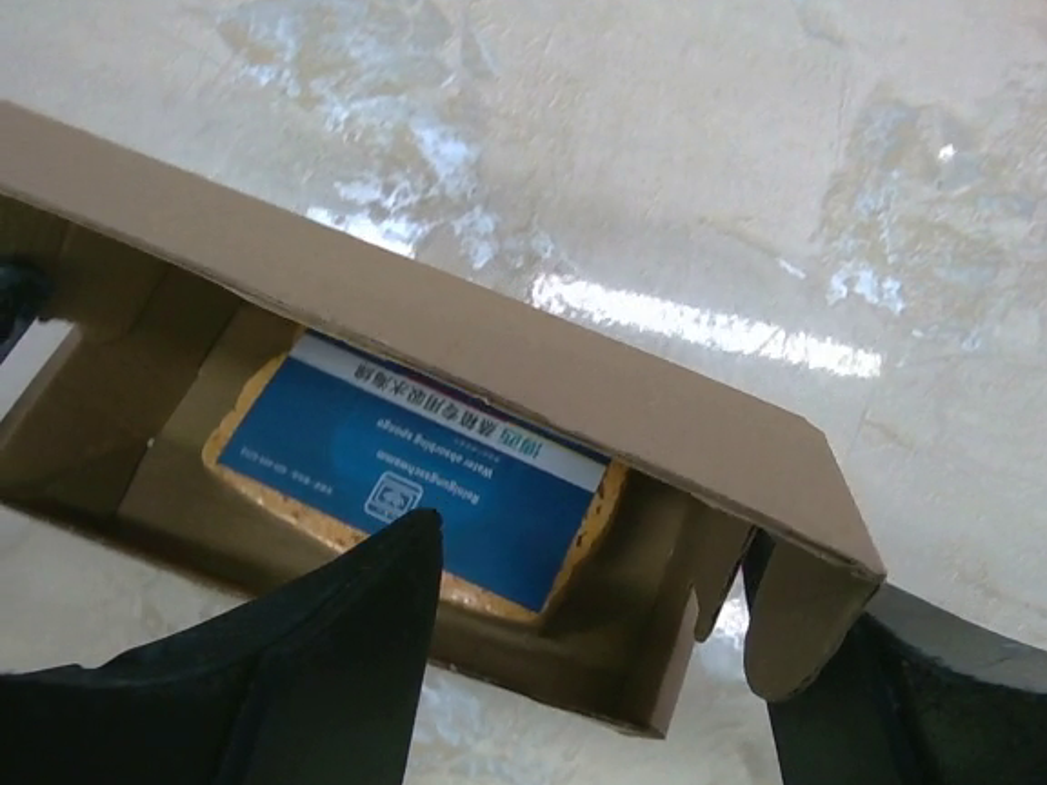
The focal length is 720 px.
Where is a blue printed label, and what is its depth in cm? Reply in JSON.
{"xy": [353, 435], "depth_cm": 20.6}
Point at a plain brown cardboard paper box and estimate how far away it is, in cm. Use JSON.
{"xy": [79, 476], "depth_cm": 20.3}
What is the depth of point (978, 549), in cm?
27.1
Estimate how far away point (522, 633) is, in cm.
20.9
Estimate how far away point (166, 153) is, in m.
0.252
